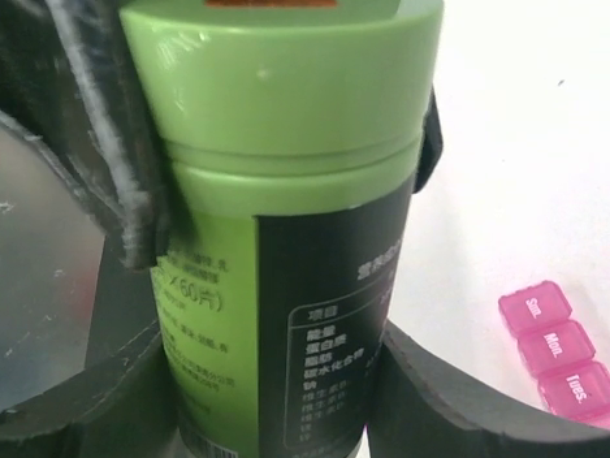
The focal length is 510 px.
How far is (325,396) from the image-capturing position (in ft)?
0.325

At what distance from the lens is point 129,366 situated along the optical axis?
97 mm

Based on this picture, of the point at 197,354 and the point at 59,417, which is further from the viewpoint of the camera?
the point at 197,354

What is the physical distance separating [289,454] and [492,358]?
28.0 centimetres

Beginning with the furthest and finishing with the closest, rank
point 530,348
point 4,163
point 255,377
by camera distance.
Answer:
1. point 4,163
2. point 530,348
3. point 255,377

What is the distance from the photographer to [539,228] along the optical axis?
38.2cm

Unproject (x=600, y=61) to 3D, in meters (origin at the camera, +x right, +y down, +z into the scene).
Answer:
(0.240, -0.135, 0.432)

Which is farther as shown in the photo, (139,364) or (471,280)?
(471,280)

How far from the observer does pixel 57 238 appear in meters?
0.526

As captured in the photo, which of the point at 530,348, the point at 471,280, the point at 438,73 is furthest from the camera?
the point at 438,73

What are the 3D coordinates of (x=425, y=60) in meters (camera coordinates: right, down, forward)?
(0.017, -0.023, 0.073)

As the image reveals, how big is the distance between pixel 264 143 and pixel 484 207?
36.5 centimetres

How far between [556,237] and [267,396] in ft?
1.111

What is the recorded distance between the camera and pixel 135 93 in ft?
0.219

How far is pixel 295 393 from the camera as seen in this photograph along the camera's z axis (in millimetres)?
95

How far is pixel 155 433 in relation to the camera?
103 millimetres

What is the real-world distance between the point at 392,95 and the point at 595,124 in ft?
1.324

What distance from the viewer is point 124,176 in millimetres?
65

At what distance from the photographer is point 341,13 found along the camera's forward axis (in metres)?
0.067

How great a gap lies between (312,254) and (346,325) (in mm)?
20

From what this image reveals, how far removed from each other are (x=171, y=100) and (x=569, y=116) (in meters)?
0.424

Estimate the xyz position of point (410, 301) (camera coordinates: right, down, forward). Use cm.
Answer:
(7.9, 5.5, 38.4)
